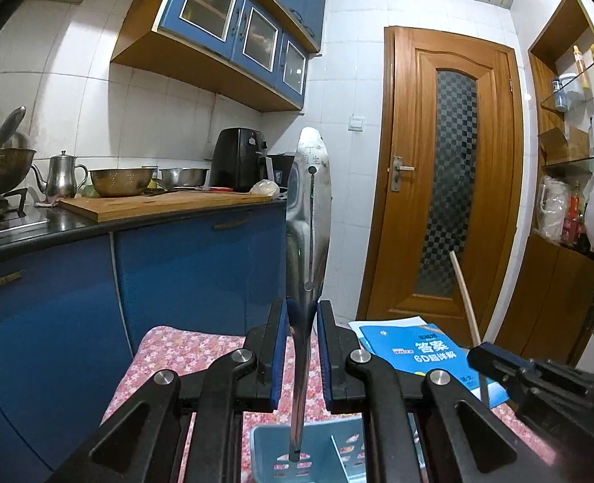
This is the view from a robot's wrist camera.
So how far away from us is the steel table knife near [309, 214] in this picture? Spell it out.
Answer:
twelve centimetres
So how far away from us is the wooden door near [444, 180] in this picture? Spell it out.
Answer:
one hundred eighteen centimetres
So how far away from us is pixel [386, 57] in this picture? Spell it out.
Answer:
one hundred seventeen centimetres
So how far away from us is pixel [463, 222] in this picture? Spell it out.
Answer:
one hundred nineteen centimetres
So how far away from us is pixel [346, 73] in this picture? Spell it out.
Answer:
one hundred thirty-three centimetres
